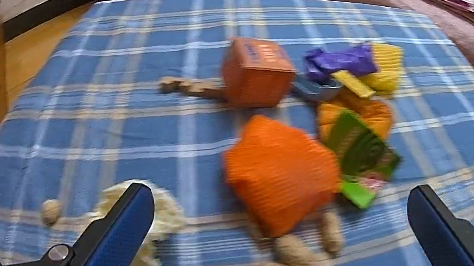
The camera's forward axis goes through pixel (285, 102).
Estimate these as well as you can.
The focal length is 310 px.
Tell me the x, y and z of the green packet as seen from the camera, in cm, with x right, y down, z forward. (6.7, 4.9, 23.2)
